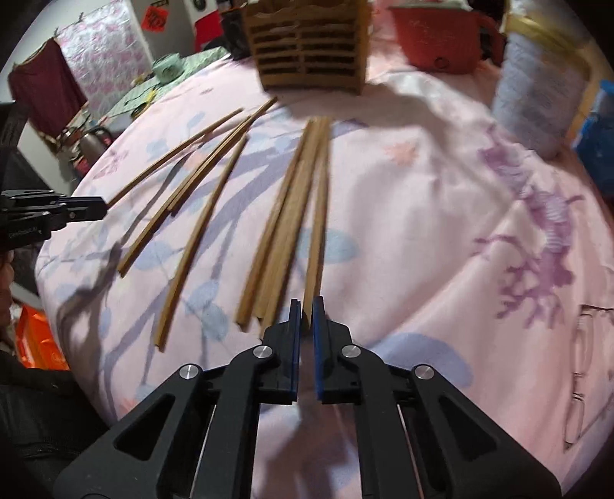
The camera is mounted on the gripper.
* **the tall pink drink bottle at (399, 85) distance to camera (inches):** no tall pink drink bottle in this image
